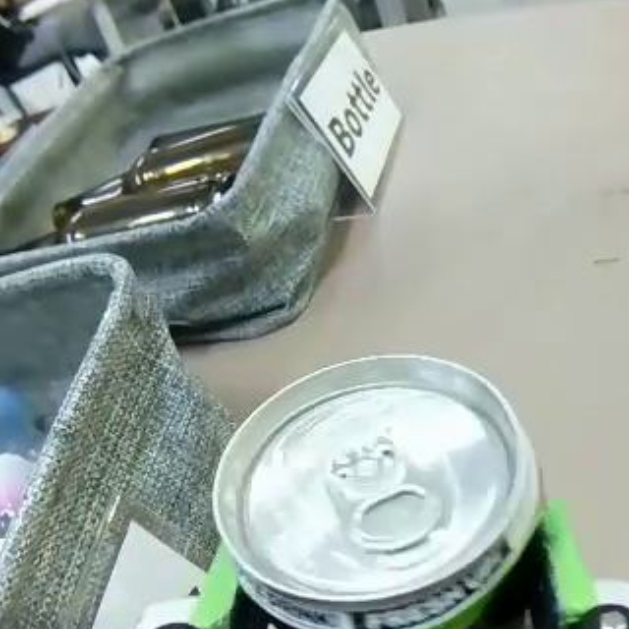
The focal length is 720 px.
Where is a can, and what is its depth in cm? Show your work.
Position in the image: (380, 498)
Edge pixels: (239, 580), (526, 548)
Span in pixels = √((526 − 239)² + (580 − 548)²) = 289 px
Physical span ≈ 4.7 cm
Depth = focal length × physical span ÷ span in pixels = 720 × 4.7 ÷ 289 = 11.7 cm
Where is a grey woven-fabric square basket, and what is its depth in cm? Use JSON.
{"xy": [230, 272], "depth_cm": 33.0}
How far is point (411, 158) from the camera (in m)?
0.441
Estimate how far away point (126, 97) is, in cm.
53.8
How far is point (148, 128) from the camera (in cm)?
55.5
